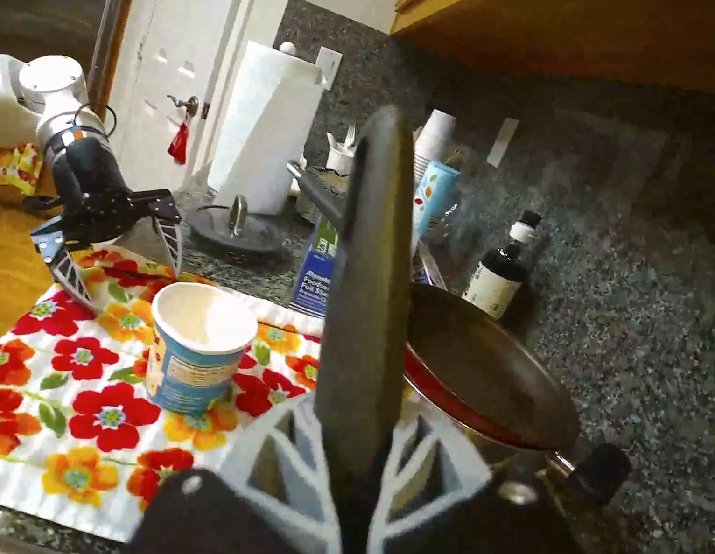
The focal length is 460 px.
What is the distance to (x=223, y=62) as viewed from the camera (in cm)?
146.7

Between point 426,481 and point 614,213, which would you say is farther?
point 614,213

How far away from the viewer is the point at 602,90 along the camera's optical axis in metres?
0.703

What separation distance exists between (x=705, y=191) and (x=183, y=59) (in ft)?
5.565

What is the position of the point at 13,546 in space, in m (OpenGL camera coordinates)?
(-0.201, -0.158, -0.224)

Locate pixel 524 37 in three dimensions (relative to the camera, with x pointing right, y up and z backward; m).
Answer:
(0.265, 0.379, -0.682)

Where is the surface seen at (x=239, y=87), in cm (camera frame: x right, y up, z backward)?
(-21.2, 34.2, -79.3)

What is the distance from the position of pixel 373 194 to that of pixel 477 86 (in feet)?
4.414

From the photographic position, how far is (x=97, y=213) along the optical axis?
0.445m

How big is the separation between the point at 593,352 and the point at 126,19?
2273mm

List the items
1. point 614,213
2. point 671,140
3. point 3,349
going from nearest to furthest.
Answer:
point 3,349 → point 671,140 → point 614,213

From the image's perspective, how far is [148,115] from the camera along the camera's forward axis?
177.6cm

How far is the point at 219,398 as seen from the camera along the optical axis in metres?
0.409

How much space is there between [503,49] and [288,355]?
2.356 feet

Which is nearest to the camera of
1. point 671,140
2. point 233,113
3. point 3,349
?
point 3,349

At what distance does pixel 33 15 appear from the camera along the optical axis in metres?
1.839

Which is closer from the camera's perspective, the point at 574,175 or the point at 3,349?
the point at 3,349

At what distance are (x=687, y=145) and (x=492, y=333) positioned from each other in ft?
1.079

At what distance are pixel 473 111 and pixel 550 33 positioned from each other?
0.686m

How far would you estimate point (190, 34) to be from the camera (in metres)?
1.568

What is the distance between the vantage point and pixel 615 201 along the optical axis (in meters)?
0.603

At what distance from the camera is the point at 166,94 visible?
154.9 cm
